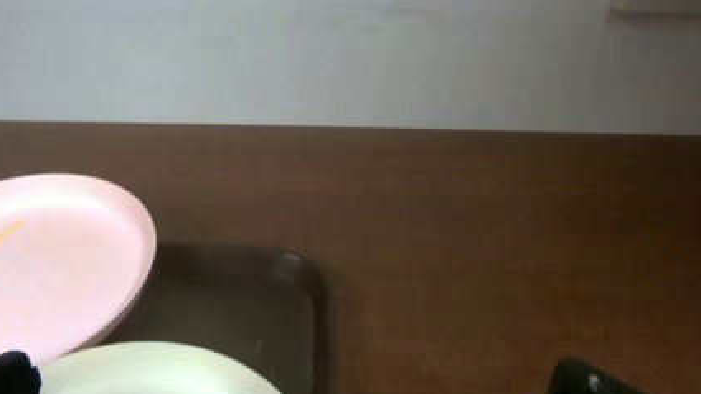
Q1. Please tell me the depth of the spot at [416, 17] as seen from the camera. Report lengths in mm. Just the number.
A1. 580

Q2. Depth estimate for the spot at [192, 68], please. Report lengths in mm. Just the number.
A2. 583

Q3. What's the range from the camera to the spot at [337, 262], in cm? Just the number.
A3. 40.9

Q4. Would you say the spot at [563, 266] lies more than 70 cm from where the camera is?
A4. No

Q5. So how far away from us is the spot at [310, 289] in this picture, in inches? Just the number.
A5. 14.8

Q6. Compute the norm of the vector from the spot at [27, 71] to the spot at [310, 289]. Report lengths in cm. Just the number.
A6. 43.8

